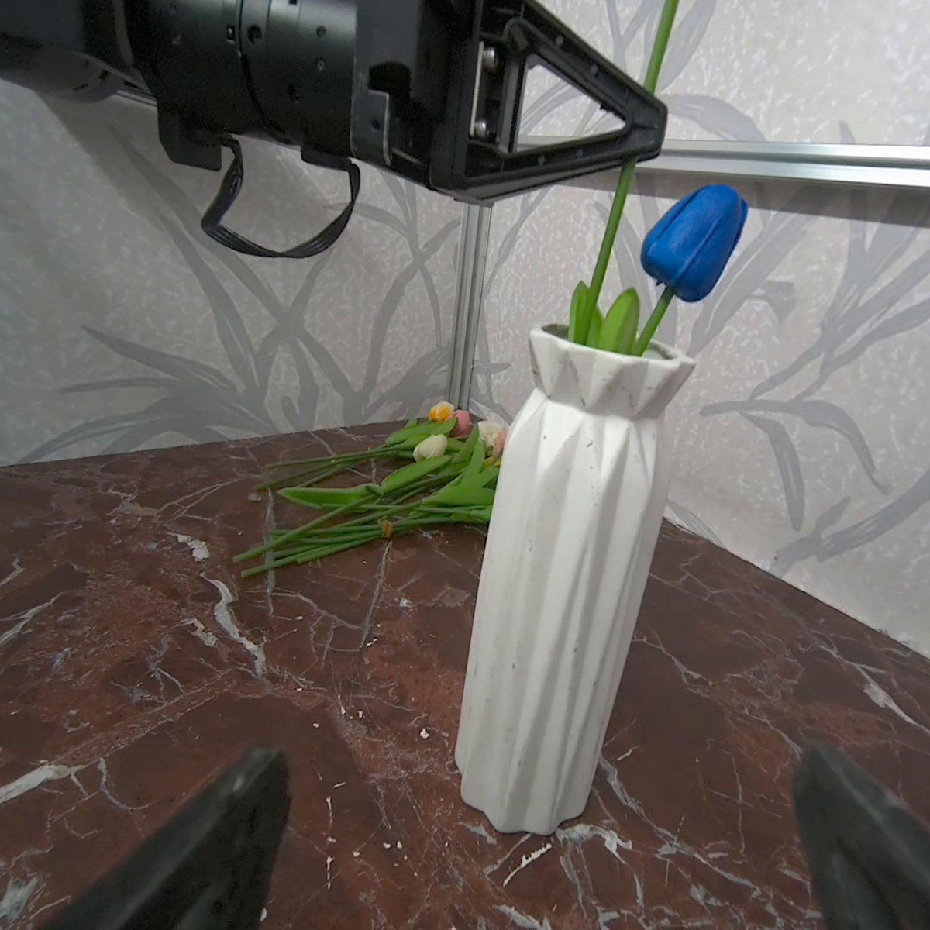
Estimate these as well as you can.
Tell the distance of the fingers tips to the white vase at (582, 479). Roughly is fine. 5in
Tell the distance of the fingers tips to the blue tulip. Roughly is fine. 7in
